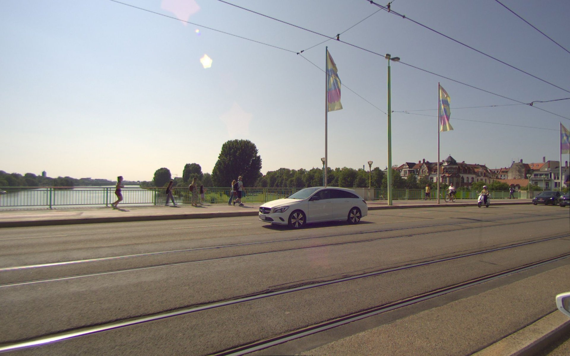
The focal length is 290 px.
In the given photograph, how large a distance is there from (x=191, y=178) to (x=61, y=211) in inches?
255

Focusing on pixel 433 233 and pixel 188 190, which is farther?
pixel 188 190

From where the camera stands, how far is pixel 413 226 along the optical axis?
9.71 metres

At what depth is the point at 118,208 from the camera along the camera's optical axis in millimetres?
14821

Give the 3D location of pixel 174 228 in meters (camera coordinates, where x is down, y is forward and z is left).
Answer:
(1.57, 9.80, 3.79)

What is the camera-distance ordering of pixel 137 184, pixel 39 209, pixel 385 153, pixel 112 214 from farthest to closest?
pixel 385 153 → pixel 137 184 → pixel 39 209 → pixel 112 214

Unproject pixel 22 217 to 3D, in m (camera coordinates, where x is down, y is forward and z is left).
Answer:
(1.36, 11.23, 10.18)

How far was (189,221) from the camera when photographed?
38.4ft

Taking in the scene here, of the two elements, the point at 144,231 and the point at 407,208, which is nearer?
the point at 144,231

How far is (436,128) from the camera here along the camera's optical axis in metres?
24.9

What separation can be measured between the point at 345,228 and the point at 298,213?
1.97 meters

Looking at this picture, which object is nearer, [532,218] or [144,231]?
[144,231]

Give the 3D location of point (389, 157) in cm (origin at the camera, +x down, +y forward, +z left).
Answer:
(-159, 2176, -764)

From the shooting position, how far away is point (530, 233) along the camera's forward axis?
28.0 ft

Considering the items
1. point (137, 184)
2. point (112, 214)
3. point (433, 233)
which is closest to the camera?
point (433, 233)

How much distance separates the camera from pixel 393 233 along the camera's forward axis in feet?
27.7

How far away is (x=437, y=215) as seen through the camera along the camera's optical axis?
1429 centimetres

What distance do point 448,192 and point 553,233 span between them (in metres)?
21.0

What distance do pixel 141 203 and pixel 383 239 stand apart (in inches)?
575

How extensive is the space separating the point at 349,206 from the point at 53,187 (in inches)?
599

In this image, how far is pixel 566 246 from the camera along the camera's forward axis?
6902mm

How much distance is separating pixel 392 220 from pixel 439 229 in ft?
6.72

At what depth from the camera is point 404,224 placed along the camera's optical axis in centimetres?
1013
